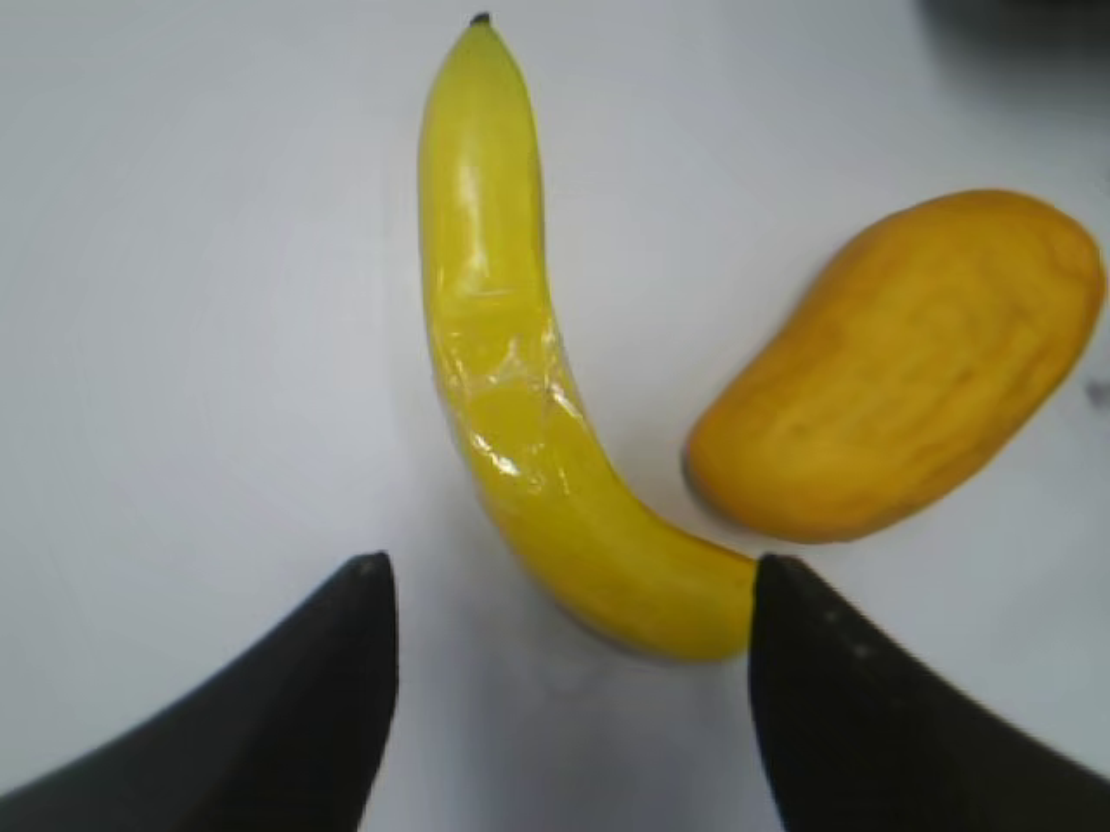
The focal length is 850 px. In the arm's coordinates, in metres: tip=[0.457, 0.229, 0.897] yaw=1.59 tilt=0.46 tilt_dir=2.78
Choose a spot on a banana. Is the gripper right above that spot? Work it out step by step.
Banana: pixel (541, 455)
Spot straight below the gripper: (489, 526)
Error right in the picture: about 0.013 m
Error up in the picture: about 0.020 m
Picture right, in the arm's axes = (cos(yaw), sin(yaw)) = (cos(1.59), sin(1.59)) = (-0.019, 1.000)
Picture up, in the arm's axes = (-sin(yaw), cos(yaw)) = (-1.000, -0.019)
Move = error right * picture right + error up * picture up = 0.013 * (-0.019, 1.000) + 0.020 * (-1.000, -0.019) = (-0.020, 0.013) m
New position = tip + move = (0.457, 0.229) + (-0.020, 0.013) = (0.437, 0.242) m
Distance to move = sqrt((-0.020)^2 + 0.013^2) = 0.024 m
Lined up (within 0.02 m)? 0.024 >= 0.02, so no
